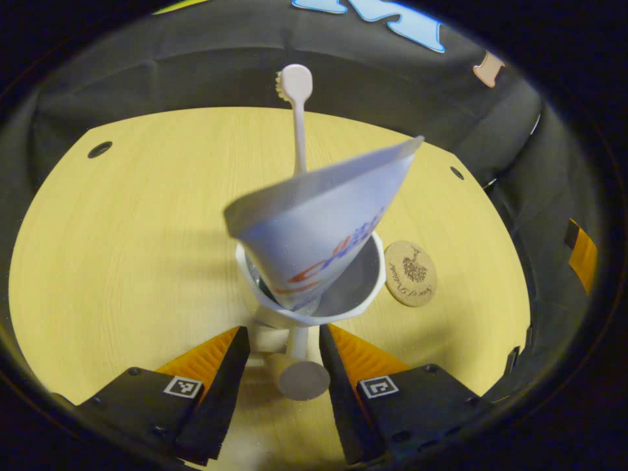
The spot at pixel column 329, row 345 vs the spot at pixel column 221, row 299, which is nearer the lens? Answer in JSON.
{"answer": "spot at pixel column 329, row 345"}
In this picture, how far from the camera is the desktop at column 123, row 261? Give it in meters. Answer in JSON.
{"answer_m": 0.173}
How much distance separates the camera from the round coaster at column 411, row 273? Give it in meters. Answer in JSON.
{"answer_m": 0.286}
Need depth of the spot at pixel column 424, row 256 from the camera. Give it in meters. Answer in JSON.
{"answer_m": 0.311}
